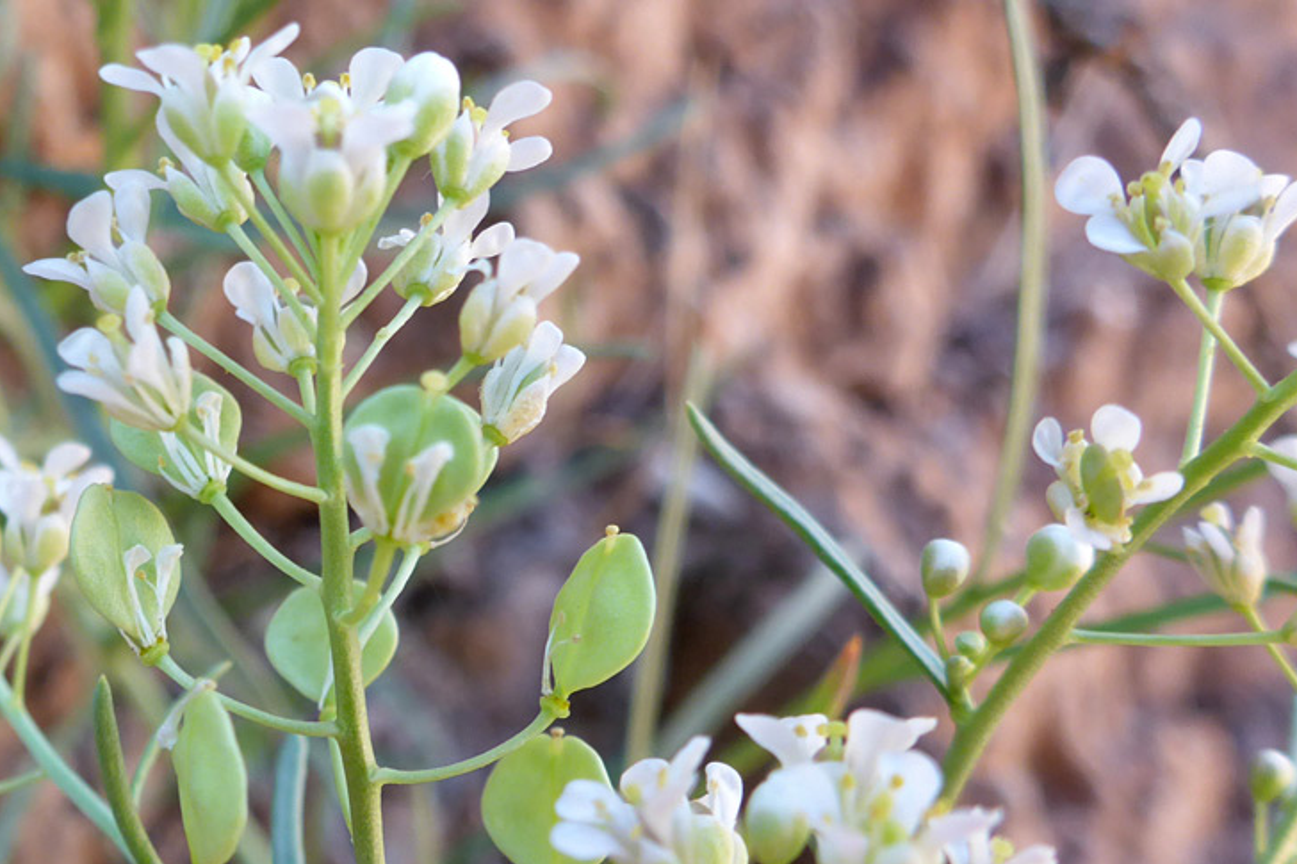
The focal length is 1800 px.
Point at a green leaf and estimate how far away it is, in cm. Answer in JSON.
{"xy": [823, 549], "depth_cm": 6.4}
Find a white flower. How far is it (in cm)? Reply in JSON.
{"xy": [660, 823], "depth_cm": 5.1}
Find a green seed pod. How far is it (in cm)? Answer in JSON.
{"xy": [211, 782], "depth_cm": 5.6}
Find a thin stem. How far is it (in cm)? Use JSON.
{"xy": [467, 763], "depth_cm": 5.4}
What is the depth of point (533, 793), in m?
0.059
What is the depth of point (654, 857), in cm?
5.1
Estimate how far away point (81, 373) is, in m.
0.054
